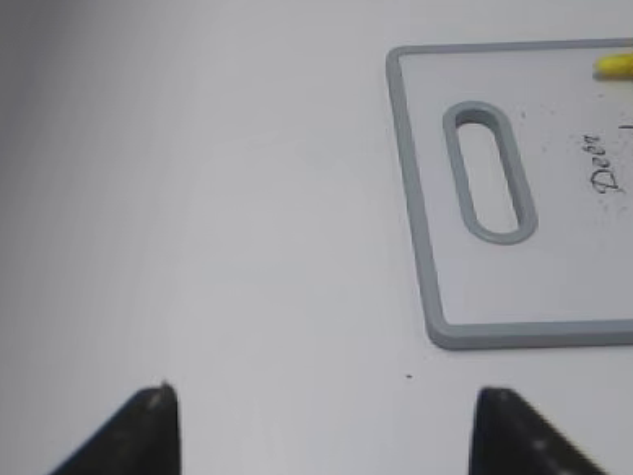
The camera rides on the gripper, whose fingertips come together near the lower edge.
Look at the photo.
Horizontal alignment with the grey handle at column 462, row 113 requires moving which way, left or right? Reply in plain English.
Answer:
Right, no doubt.
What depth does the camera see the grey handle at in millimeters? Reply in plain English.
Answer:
The depth is 492 millimeters.
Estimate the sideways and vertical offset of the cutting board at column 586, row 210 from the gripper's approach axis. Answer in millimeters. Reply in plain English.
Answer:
Go 148 millimeters right and 69 millimeters down.
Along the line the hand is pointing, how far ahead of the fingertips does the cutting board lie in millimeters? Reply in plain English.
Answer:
316 millimeters forward.
